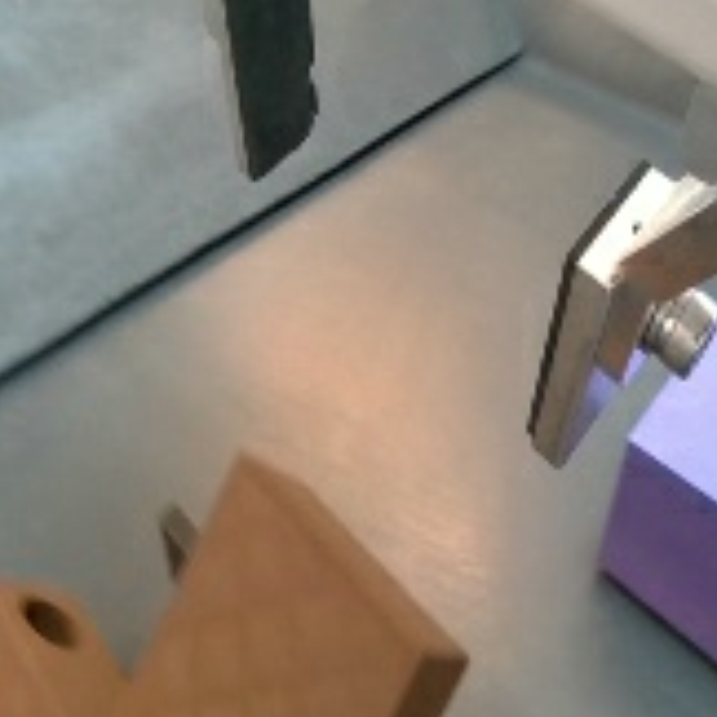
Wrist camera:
The distance from the camera to the spot at (365, 33) comes out to 46 centimetres.
Of the spot at (24, 710) and the spot at (223, 227), the one with the larger depth is the spot at (223, 227).
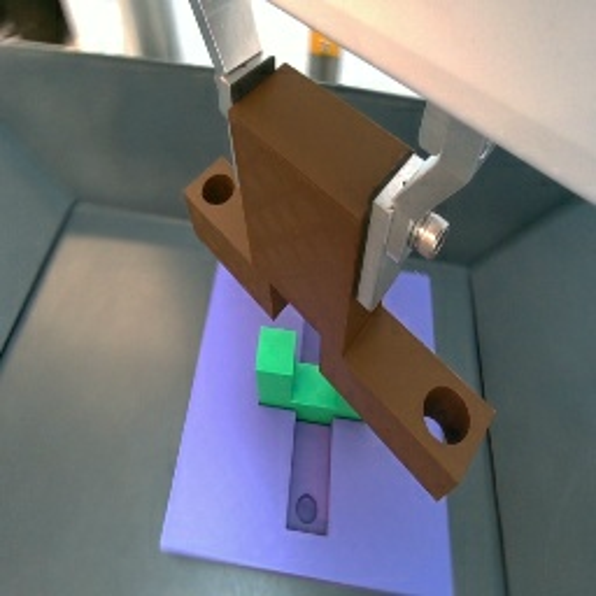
The distance from the camera to the spot at (171, 431) comes out to 37 centimetres.
Of the spot at (82, 261) and the spot at (38, 459), the one with the larger depth is the spot at (82, 261).
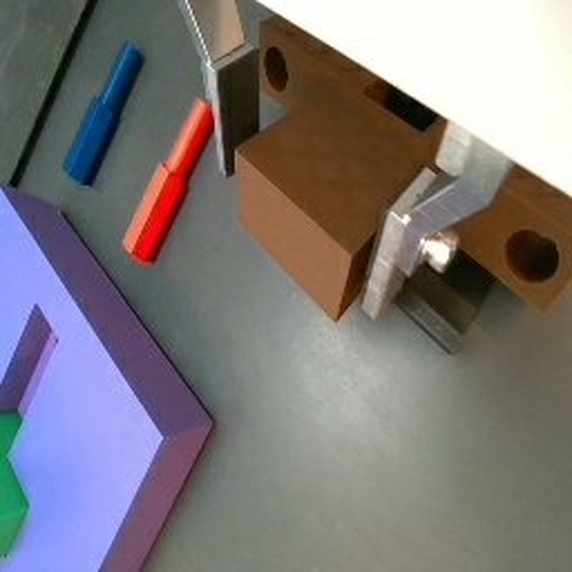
The distance from the camera to the spot at (367, 523) comes out to 20 centimetres.
Of the spot at (494, 291) and the spot at (202, 316), the one with the larger depth is the spot at (202, 316).
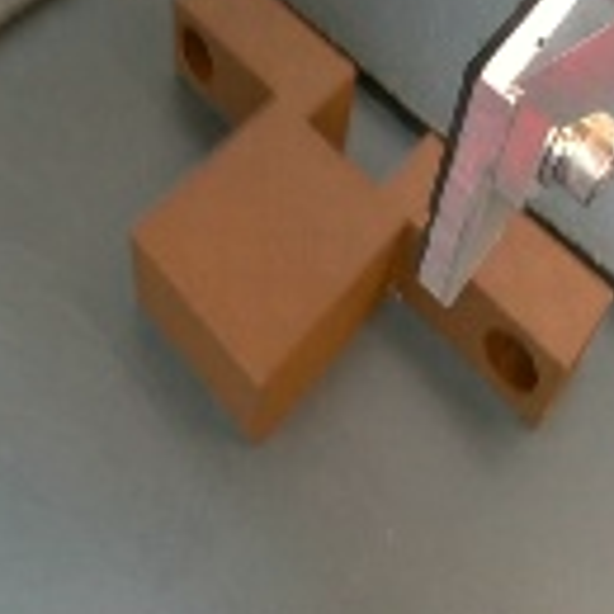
The distance from the camera to the spot at (44, 262) comes out to 26 centimetres.
Of the spot at (469, 49) and the spot at (233, 479), the one with the larger depth is the spot at (469, 49).
